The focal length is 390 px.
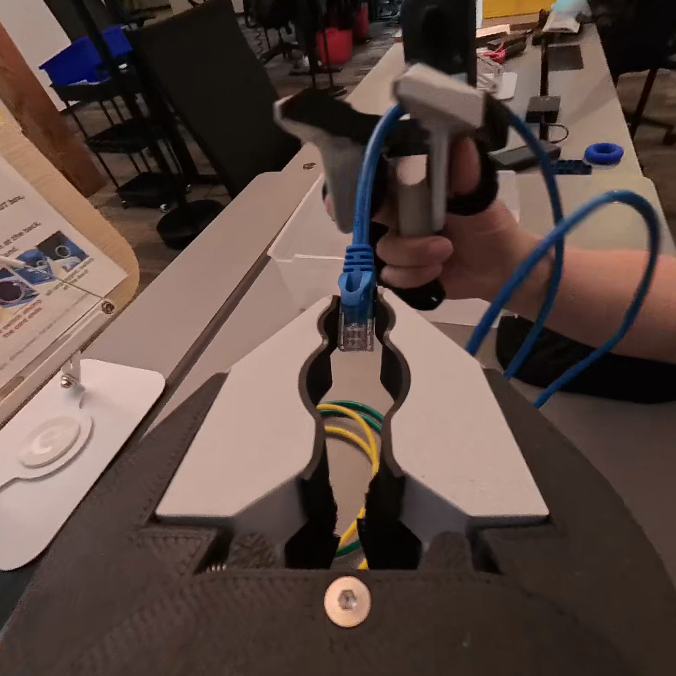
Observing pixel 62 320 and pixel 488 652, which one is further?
pixel 62 320

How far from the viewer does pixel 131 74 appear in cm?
204.9

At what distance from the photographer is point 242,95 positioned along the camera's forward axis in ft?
3.430

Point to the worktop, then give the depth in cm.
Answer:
(599, 444), 35.0 cm

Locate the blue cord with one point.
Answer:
(356, 293)

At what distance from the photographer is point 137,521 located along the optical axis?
0.066 m

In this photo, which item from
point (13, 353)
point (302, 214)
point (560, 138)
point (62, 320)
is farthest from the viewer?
point (560, 138)

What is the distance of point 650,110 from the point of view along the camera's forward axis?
2244mm

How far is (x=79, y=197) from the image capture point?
1.291 ft

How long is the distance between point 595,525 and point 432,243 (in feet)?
0.627

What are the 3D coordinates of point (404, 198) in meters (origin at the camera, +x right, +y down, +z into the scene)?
(0.038, -0.077, 0.212)

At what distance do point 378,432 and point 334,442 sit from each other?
46 mm

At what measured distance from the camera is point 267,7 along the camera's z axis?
148.18 inches

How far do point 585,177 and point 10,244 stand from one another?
80.0 centimetres

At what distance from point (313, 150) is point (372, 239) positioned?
87.7 cm

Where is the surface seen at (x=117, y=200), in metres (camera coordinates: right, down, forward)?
(-1.446, -0.914, 2.665)

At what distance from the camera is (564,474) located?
0.068 m

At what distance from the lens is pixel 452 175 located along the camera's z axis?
205 millimetres

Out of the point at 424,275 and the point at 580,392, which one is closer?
the point at 424,275
